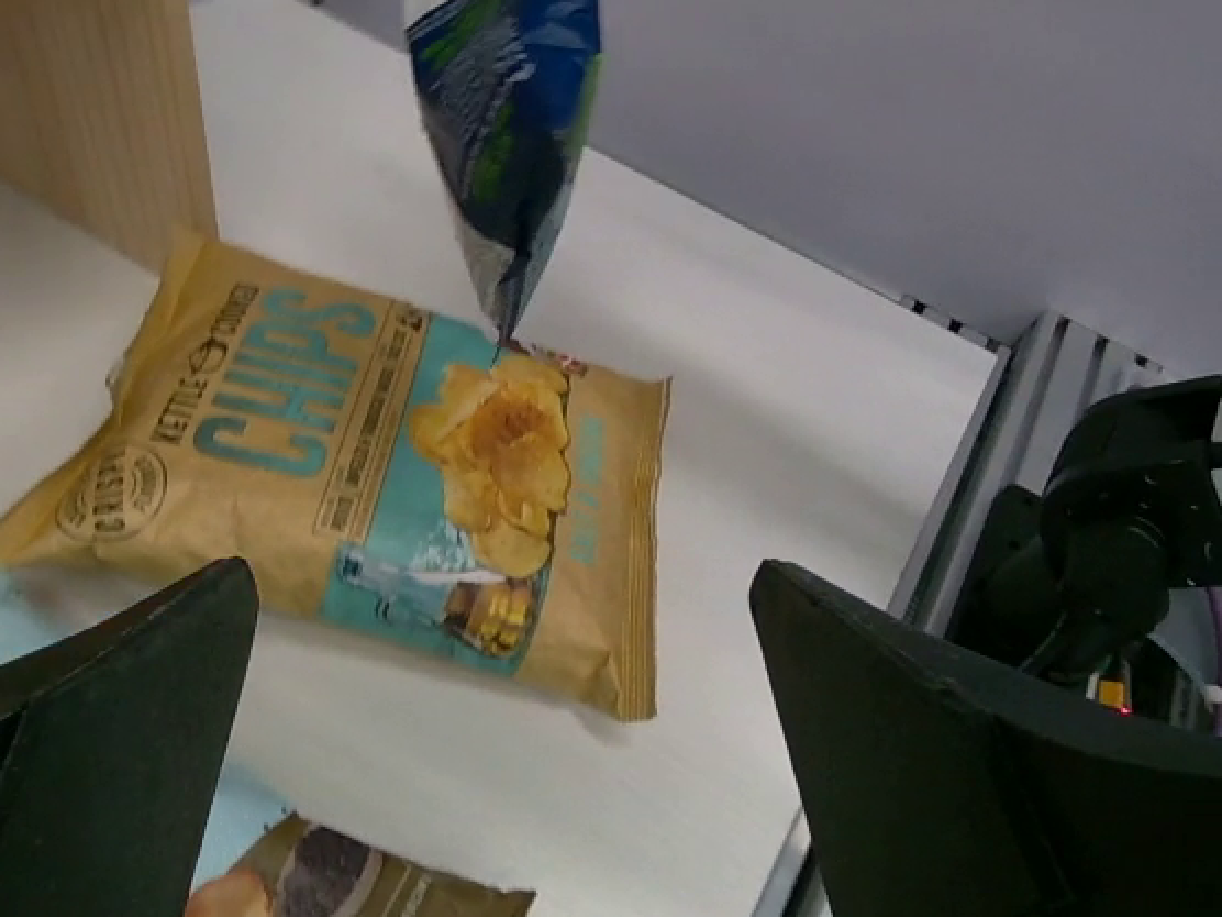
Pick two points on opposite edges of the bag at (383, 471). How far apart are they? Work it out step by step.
Real size ≈ 25.1 cm
Opposite edges: (114, 405), (654, 538)
Size in pixels = √((654 - 114)² + (538 - 405)²) = 556 px
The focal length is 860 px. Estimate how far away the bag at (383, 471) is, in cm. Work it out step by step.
Depth = focal length × real size / size in pixels = 860 × 25.1 / 556 = 38.8 cm
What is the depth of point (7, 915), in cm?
7.7
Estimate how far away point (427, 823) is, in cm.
34.9
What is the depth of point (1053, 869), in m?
0.070
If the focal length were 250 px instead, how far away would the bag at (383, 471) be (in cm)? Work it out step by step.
Depth = focal length × real size / size in pixels = 250 × 25.1 / 556 = 11.3 cm
